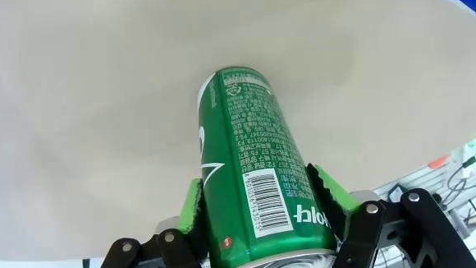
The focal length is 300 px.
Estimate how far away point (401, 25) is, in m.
0.191
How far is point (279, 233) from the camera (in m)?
0.090
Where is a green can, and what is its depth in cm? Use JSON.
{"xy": [269, 231], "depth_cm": 9.0}
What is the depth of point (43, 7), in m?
0.155
